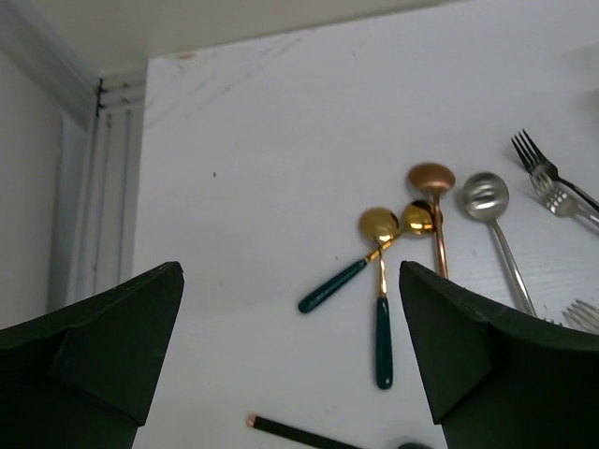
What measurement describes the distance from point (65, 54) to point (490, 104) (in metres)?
0.565

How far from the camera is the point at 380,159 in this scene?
42.3cm

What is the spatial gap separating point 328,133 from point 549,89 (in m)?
0.269

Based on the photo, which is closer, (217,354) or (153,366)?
(153,366)

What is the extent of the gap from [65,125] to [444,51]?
563mm

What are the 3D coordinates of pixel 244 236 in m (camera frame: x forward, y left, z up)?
(0.407, 0.064, -0.007)

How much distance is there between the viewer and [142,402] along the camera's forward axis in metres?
0.115

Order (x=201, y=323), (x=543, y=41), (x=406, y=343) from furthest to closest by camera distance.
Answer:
(x=543, y=41), (x=201, y=323), (x=406, y=343)

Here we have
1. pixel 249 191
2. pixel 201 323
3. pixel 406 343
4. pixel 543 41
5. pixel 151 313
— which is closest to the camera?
pixel 151 313

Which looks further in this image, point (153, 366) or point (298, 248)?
point (298, 248)

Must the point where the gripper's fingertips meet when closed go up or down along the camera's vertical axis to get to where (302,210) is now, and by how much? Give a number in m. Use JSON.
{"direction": "up", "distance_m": 0.038}

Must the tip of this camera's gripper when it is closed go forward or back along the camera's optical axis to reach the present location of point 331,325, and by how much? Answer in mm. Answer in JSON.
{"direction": "forward", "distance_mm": 210}

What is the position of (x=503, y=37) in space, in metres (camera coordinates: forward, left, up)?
(0.470, -0.261, 0.249)

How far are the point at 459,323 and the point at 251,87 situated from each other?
0.461 metres

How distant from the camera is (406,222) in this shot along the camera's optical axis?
0.385 meters

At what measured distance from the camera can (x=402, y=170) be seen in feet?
1.360

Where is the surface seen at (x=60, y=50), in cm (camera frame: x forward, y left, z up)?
(49.4, 33.0, 24.4)

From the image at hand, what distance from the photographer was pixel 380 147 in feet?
1.408

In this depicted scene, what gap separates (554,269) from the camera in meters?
0.354

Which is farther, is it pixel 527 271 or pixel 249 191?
pixel 249 191

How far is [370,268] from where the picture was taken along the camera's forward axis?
1.236ft

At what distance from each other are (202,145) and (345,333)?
286 mm

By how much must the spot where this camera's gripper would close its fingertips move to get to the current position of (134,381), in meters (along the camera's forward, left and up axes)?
(-0.041, 0.044, -0.029)

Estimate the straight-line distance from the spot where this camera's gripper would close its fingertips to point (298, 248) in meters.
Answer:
0.245

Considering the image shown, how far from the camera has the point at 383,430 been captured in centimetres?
32.1

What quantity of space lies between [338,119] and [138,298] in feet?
1.266

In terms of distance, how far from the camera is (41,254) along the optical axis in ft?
1.535
